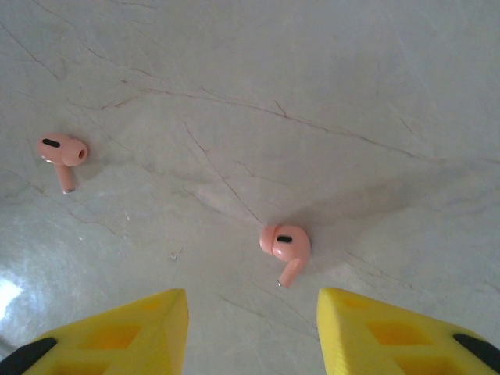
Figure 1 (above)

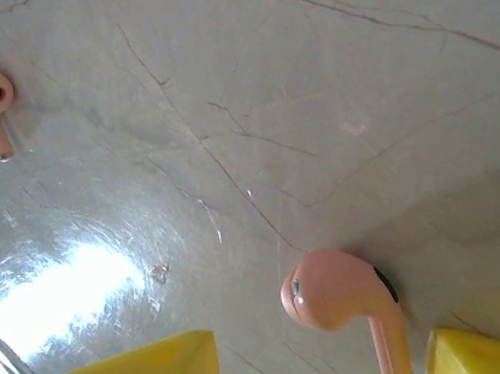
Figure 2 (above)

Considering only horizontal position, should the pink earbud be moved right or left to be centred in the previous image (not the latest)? right
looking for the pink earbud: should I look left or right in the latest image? right
